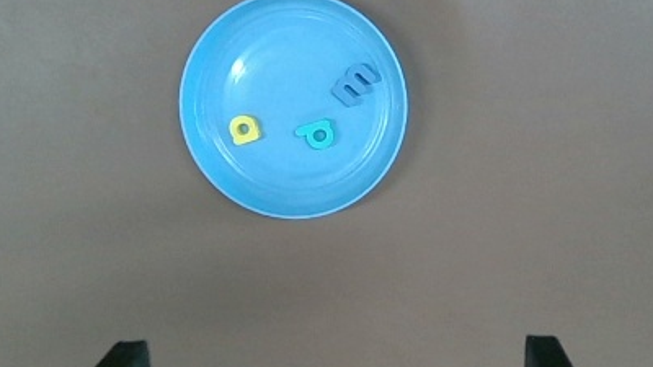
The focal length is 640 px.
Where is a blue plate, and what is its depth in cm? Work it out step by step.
Pixel: (294, 95)
Endpoints: (180, 105), (407, 105)
Size in the image = 407 - 180 = 227 px
Actual size ≈ 19.7 cm
Depth = focal length × actual size / size in the image = 640 × 19.7 / 227 = 55.5 cm
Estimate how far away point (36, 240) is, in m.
0.59
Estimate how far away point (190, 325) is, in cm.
59.8
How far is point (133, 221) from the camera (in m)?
0.59
